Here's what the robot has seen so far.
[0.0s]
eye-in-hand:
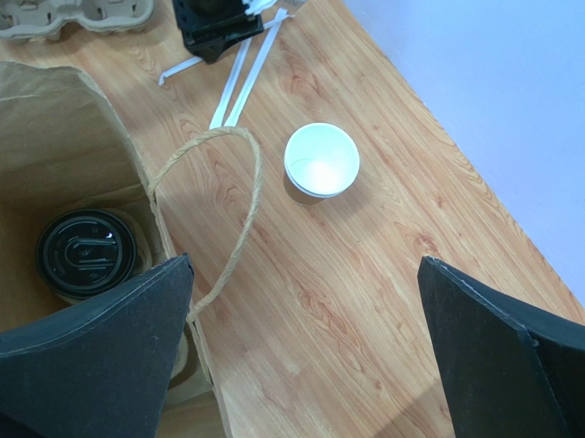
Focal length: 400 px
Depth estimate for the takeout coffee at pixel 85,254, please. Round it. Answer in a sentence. Looking through the camera, the takeout coffee at pixel 85,254 is about 0.39 metres away.
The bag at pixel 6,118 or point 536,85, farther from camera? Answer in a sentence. Out of the bag at pixel 6,118 and point 536,85, the one further from the camera is point 536,85.
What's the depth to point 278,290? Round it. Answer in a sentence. The camera sees point 278,290 at a depth of 0.53 metres.
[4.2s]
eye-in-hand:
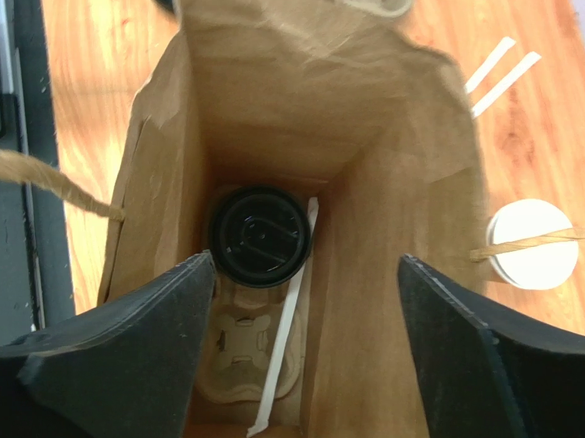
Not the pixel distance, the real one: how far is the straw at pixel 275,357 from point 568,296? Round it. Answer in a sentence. The 3D distance between the straw at pixel 275,357 and point 568,296 comes to 0.37 metres.
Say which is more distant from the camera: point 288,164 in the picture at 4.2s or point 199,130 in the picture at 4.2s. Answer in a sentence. Of the two, point 288,164 in the picture at 4.2s and point 199,130 in the picture at 4.2s, the farther is point 288,164 in the picture at 4.2s.
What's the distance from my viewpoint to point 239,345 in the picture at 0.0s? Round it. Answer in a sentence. Measured from the camera, point 239,345 in the picture at 0.0s is 0.51 metres away.
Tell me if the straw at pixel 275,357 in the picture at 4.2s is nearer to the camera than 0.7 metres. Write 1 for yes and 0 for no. 1
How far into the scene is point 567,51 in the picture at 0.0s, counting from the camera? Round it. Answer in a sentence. Seen from the camera, point 567,51 in the picture at 0.0s lies at a depth of 0.41 metres.
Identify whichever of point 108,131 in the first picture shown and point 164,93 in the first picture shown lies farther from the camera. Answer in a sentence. Of point 108,131 in the first picture shown and point 164,93 in the first picture shown, the one sitting further away is point 164,93 in the first picture shown.
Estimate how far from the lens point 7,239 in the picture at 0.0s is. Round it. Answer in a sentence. The depth of point 7,239 in the picture at 0.0s is 0.37 metres.
